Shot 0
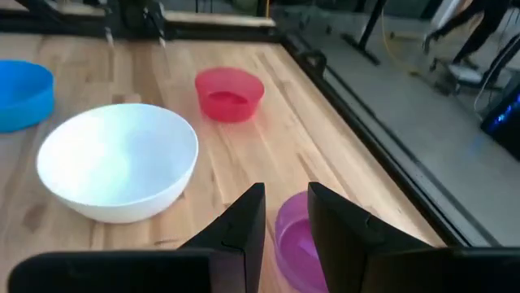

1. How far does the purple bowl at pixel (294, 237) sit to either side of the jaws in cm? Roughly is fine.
Right by 3 cm.
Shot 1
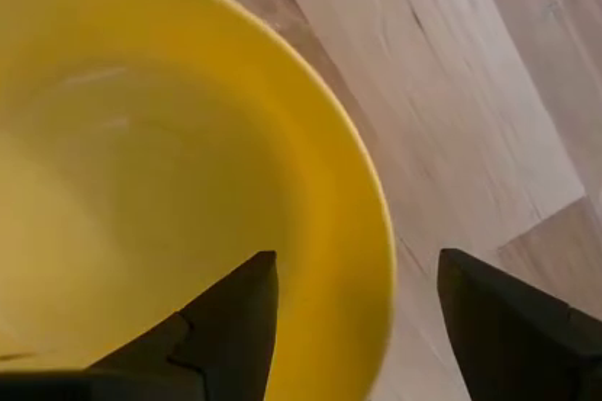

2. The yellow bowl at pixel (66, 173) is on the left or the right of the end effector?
Left.
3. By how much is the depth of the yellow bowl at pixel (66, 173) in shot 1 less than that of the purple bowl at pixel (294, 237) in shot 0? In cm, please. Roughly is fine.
20 cm.
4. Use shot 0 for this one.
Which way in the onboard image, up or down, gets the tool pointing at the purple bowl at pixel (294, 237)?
Down.
